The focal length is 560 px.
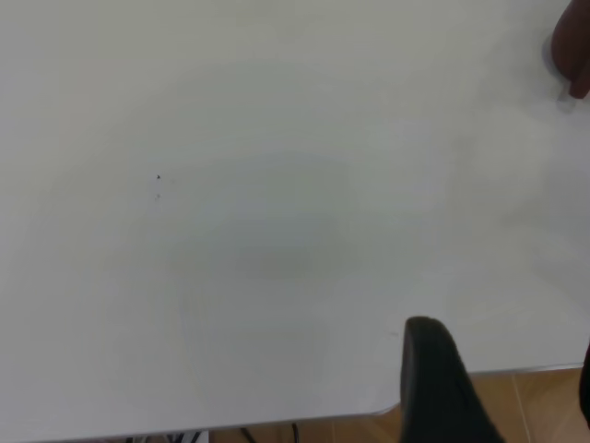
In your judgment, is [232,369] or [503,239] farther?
[503,239]

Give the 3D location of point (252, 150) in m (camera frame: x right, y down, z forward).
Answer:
(-0.048, -0.075, 0.548)

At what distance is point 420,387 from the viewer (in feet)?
0.31

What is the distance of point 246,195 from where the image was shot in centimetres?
52.8

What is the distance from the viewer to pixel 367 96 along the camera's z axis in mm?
574

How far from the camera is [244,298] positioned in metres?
0.49

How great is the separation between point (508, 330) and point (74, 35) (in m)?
0.53

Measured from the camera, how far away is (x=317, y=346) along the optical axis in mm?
467

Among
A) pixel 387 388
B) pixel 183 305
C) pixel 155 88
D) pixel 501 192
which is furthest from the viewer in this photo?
pixel 155 88

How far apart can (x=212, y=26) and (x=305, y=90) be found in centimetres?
13.3

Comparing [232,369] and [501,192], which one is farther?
[501,192]

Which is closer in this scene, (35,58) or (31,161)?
(31,161)

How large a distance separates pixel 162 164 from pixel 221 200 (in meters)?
0.07

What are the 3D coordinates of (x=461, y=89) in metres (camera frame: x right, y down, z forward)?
(0.162, -0.140, 0.575)

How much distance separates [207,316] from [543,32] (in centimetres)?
45.7

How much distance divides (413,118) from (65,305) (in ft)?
1.20

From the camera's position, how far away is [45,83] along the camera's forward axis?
587 mm

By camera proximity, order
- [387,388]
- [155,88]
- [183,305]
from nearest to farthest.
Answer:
[387,388], [183,305], [155,88]

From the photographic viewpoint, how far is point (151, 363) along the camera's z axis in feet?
1.52

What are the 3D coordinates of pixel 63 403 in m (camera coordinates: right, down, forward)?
(-0.189, 0.140, 0.453)

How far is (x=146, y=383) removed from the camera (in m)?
0.46

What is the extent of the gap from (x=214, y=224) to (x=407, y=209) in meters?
0.18

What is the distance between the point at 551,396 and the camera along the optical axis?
50.95 inches
